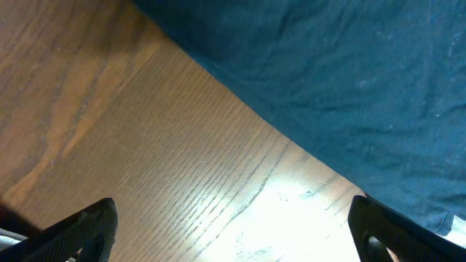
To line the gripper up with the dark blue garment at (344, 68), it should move 10.0 cm to the right and 3.4 cm up.
